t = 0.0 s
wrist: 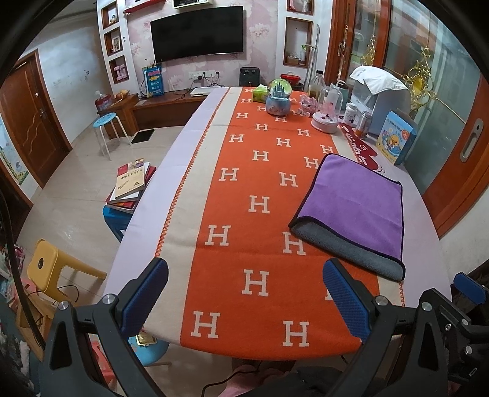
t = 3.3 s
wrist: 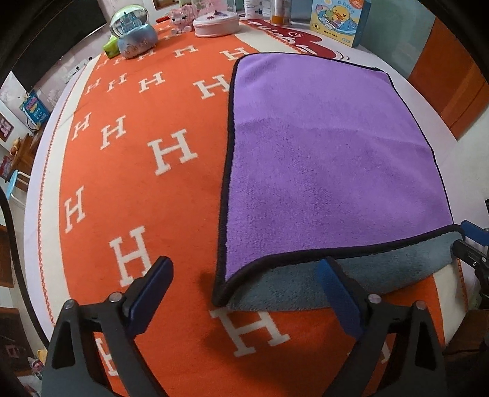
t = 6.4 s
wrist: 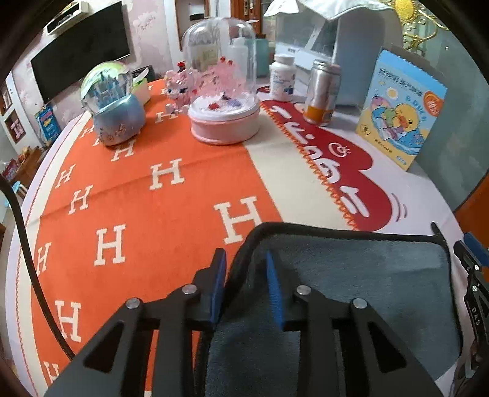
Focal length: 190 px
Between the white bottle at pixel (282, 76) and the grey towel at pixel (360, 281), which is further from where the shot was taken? The more distant is the white bottle.
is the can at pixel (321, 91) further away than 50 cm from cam nope
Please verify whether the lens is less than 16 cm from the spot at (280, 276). yep
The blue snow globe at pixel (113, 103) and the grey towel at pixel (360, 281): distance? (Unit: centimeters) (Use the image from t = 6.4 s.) approx 39.6 cm
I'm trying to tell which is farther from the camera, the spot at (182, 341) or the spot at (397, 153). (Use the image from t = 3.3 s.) It's the spot at (397, 153).
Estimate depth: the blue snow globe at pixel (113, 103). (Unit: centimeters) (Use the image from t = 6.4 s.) It's about 21.5 cm away.
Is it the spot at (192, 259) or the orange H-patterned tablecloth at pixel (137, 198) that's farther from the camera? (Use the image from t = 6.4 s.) It would be the orange H-patterned tablecloth at pixel (137, 198).
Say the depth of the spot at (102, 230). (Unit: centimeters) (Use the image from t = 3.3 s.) 15.1 cm, roughly.
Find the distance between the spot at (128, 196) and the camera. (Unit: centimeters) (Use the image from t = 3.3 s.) Around 16.1 cm.
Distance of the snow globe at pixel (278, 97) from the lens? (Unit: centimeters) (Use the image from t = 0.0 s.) 63.2 cm or so.
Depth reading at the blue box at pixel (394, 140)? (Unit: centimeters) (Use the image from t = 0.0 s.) Close to 49.3 cm.
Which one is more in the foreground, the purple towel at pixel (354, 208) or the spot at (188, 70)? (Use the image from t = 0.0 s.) The purple towel at pixel (354, 208).
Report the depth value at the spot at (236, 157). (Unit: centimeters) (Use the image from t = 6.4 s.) Maybe 23.1 cm.
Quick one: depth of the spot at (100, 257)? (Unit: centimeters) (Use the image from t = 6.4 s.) The depth is 15.3 cm.
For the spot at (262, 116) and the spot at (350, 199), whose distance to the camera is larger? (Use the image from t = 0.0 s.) I'd go with the spot at (262, 116).
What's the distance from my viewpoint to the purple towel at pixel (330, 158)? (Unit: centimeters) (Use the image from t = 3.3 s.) 15.4 cm from the camera.
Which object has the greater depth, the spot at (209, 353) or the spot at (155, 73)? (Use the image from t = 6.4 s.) Farther: the spot at (155, 73)
